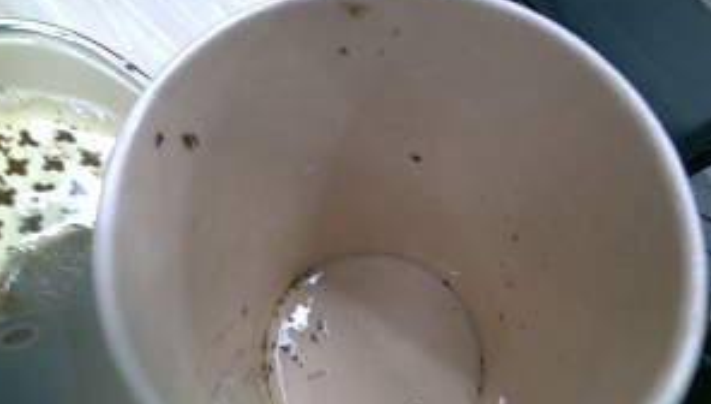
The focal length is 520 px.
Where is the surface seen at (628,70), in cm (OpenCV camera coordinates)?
(43.0, -20.9, 85.6)

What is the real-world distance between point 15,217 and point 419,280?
131 mm

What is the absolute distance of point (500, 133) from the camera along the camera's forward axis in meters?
0.107

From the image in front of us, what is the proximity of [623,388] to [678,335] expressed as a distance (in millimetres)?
11

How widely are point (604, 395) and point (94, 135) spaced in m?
0.166

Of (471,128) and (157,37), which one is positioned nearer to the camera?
(471,128)

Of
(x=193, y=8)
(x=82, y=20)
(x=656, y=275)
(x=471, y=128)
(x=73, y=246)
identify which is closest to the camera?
(x=656, y=275)

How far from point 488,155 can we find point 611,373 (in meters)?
0.053

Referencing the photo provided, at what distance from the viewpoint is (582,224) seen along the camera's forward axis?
0.309 ft

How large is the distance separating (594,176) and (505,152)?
0.024m

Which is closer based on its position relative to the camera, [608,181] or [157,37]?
[608,181]

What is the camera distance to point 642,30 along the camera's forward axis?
2.999 feet

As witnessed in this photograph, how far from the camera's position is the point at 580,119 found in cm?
8.9

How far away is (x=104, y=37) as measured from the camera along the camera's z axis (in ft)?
1.028

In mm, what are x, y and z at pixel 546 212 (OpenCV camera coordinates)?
(37, 2, 106)

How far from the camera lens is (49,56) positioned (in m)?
0.161

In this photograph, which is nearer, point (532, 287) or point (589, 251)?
point (589, 251)

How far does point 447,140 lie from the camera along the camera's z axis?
12.3 cm

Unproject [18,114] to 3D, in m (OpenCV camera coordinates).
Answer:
(-0.115, -0.030, 0.168)

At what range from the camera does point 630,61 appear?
86.8 cm

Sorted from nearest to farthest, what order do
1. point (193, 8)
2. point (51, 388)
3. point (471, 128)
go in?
point (51, 388) → point (471, 128) → point (193, 8)

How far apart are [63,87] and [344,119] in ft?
0.352

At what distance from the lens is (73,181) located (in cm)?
16.5
